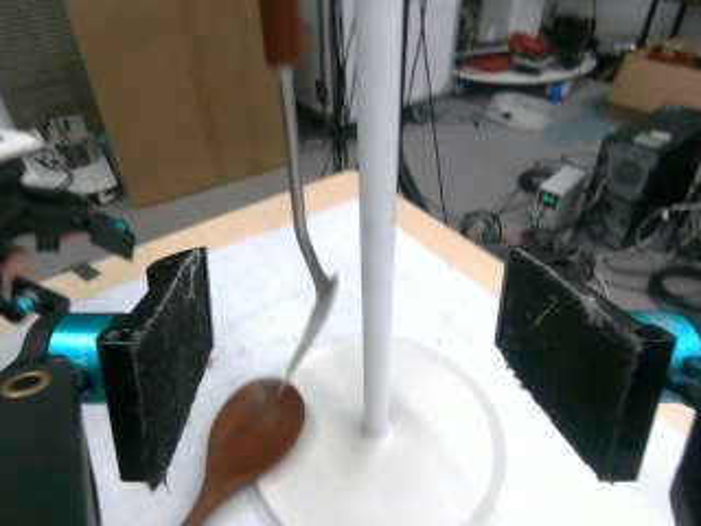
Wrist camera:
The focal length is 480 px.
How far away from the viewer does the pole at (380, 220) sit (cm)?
about 24.3 cm
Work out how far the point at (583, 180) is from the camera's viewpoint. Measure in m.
about 1.706 m
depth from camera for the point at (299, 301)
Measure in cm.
about 53.2 cm
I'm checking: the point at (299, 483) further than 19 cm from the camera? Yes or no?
yes
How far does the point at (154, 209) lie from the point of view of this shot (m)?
about 1.876 m
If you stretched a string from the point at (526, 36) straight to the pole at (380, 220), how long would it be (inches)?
about 113.4 in
